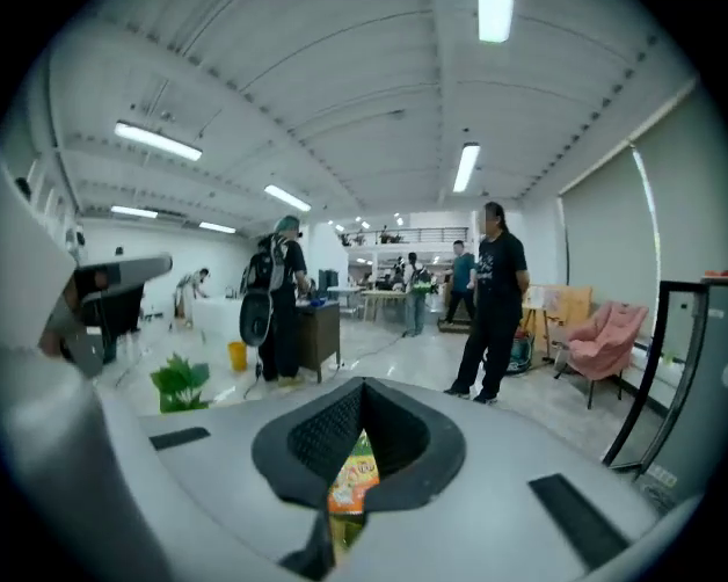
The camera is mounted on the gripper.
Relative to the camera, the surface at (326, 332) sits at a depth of six feet.
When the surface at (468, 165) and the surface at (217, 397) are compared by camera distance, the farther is the surface at (468, 165).
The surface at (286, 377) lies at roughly five feet from the camera.
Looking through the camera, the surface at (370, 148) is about seven feet away.
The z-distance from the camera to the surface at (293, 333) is five feet.
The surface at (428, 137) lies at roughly six feet from the camera.
